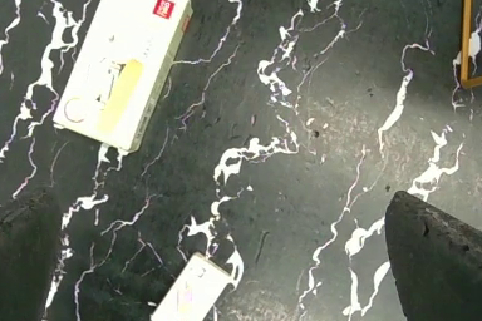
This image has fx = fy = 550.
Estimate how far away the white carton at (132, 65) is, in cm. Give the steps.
Actual size ~ 6.0 cm
Opposite edges: (82, 46), (166, 79)
Apparent size = sqrt((166 - 82)**2 + (79 - 46)**2) = 90 px
Distance = focal length * actual size / apparent size = 550 * 6.0 / 90 = 36.7 cm
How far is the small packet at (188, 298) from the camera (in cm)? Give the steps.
Actual size ~ 3.1 cm
Opposite edges: (171, 286), (208, 312)
Apparent size = sqrt((208 - 171)**2 + (312 - 286)**2) = 45 px
Distance = focal length * actual size / apparent size = 550 * 3.1 / 45 = 37.9 cm
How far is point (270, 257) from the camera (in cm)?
38.9
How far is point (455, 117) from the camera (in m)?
0.391
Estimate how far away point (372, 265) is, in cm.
38.7
